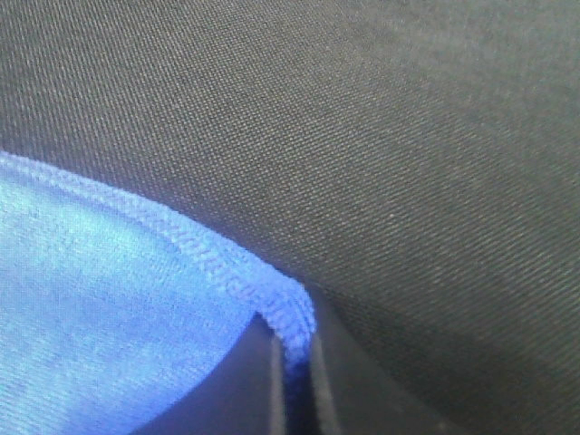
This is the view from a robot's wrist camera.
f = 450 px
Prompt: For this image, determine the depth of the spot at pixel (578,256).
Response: 15.3 centimeters.

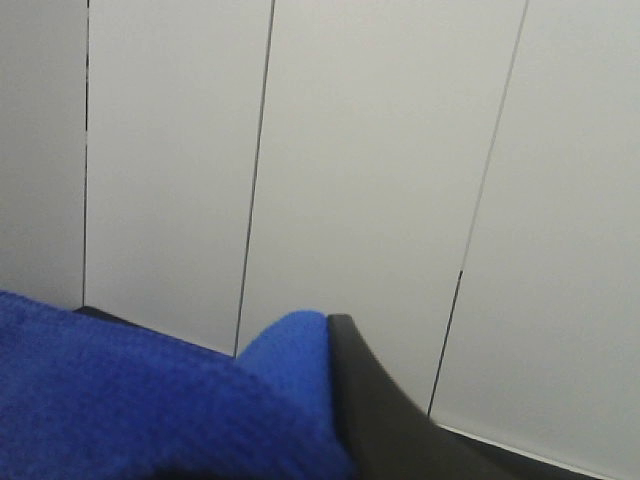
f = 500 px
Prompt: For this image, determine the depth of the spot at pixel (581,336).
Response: 80.3 centimeters.

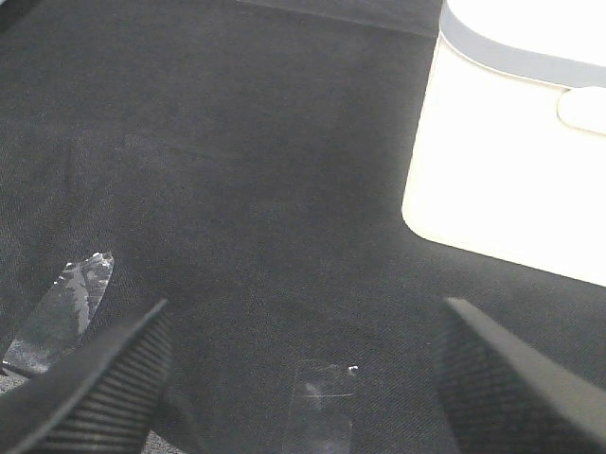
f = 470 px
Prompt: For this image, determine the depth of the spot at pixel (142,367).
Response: 10.0 centimeters.

